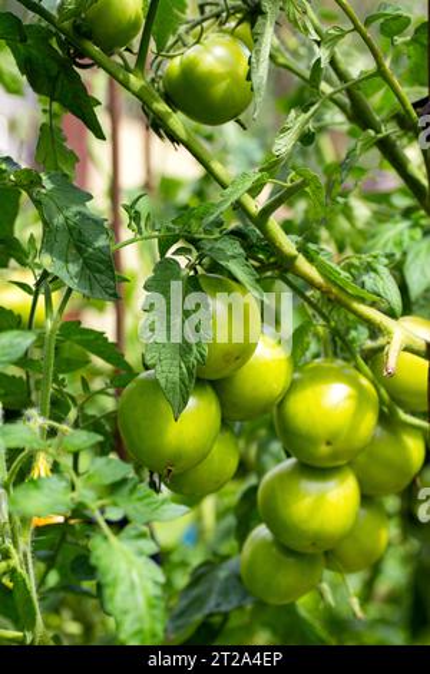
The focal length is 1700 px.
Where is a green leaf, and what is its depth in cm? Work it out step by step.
Location: (172, 333)
Edge pixels: (166, 258), (178, 416)
Size in the image = sqrt((178 - 166)^2 + (416 - 258)^2) = 158 px
True size: about 9.5 cm
Depth = focal length * true size / size in the image = 1700 * 9.5 / 158 = 102.2 cm
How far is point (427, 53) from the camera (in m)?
1.33
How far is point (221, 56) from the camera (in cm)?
112.5
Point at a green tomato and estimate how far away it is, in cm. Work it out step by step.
Location: (164, 428)
Edge pixels: (118, 410), (214, 439)
Size in the image = sqrt((214 - 118)^2 + (439 - 410)^2) = 100 px
True size: about 6.4 cm
Depth = focal length * true size / size in the image = 1700 * 6.4 / 100 = 108.8 cm
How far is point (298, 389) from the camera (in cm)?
120.0
